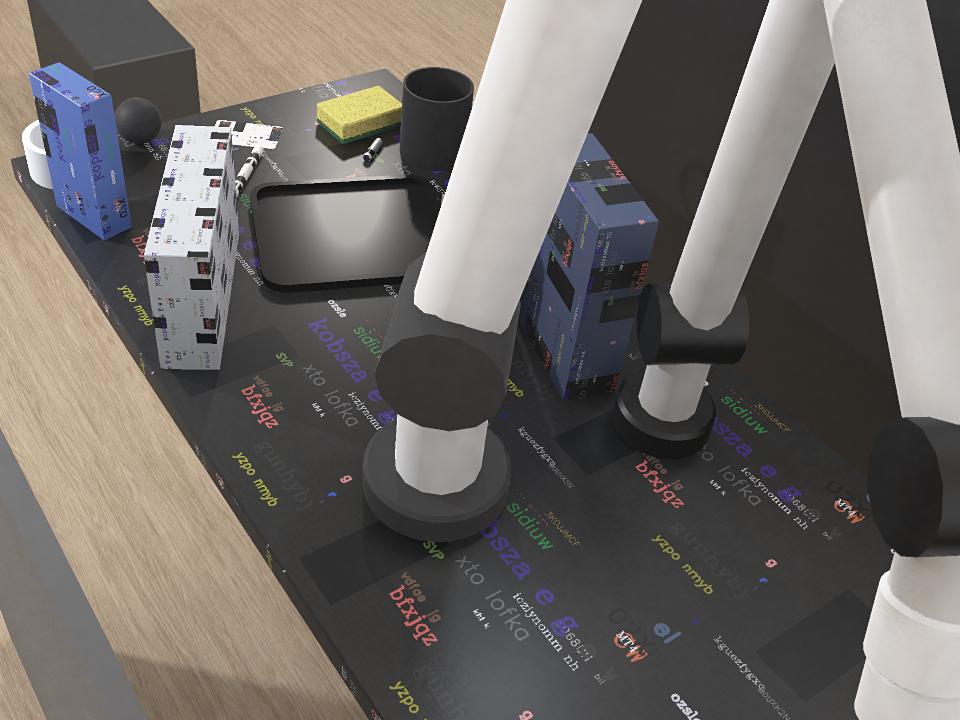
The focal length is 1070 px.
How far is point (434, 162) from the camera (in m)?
1.358
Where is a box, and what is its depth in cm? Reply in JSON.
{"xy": [193, 248], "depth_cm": 97.8}
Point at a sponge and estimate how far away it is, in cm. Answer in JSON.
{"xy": [359, 114], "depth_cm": 139.5}
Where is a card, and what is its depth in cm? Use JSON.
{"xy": [252, 134], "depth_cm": 138.7}
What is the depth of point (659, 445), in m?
1.022
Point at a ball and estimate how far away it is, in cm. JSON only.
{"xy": [137, 120], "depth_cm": 130.8}
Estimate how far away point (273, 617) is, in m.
1.928
